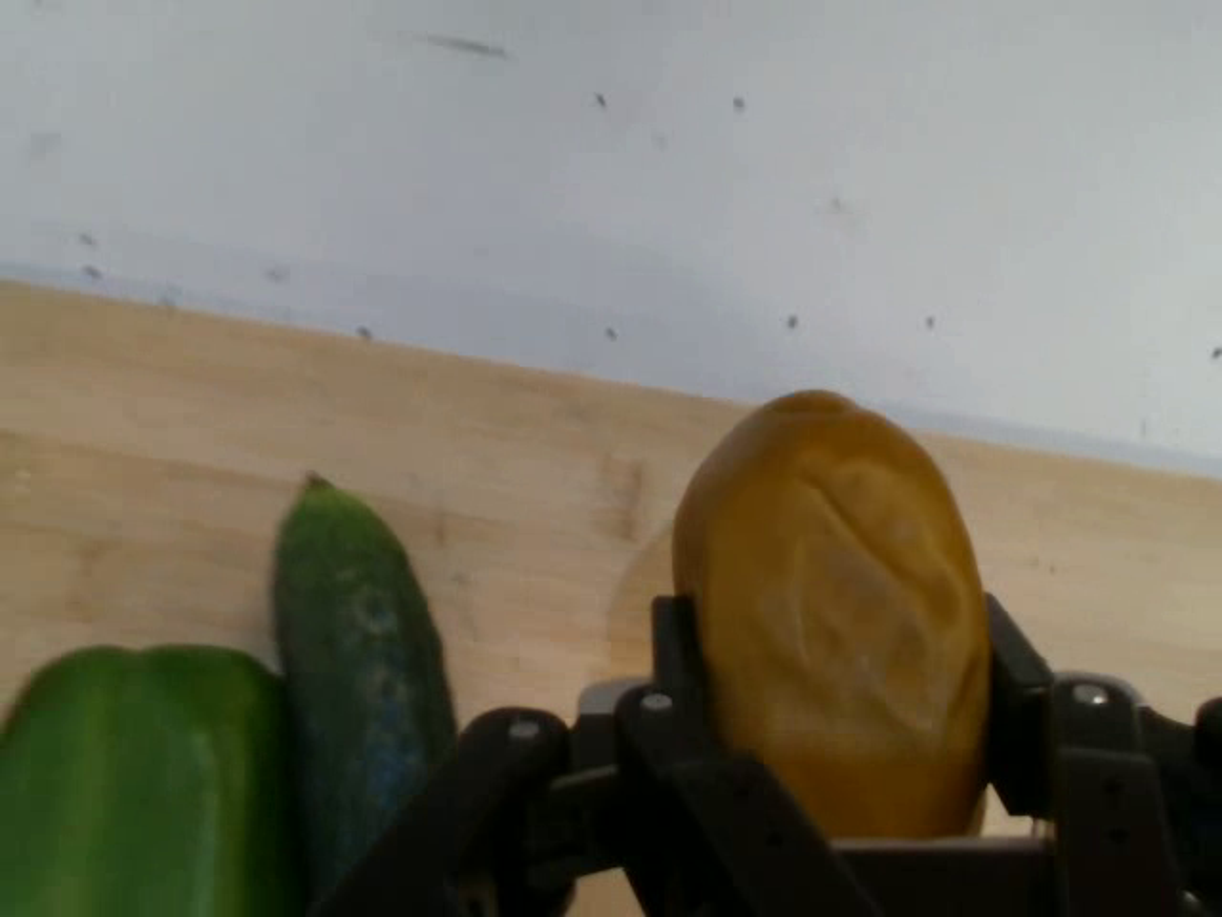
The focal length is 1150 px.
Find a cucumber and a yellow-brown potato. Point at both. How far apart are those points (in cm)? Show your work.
Cucumber: pixel (354, 652), depth ≈ 26.3 cm
Yellow-brown potato: pixel (833, 593), depth ≈ 15.3 cm
Offset in the image plane ≈ 9.2 cm
Depth offset = 26.3 − 15.3 = 11.0 cm
Straight-line distance = √(offset in the image plane² + depth offset²) = √(9.2² + 11.0²) = 14.3 cm
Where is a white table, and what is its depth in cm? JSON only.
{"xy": [764, 172], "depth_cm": 35.5}
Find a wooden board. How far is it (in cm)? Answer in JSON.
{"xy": [478, 459], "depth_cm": 31.9}
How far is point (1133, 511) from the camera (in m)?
0.304
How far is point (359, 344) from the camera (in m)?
0.331
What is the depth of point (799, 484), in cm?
16.2
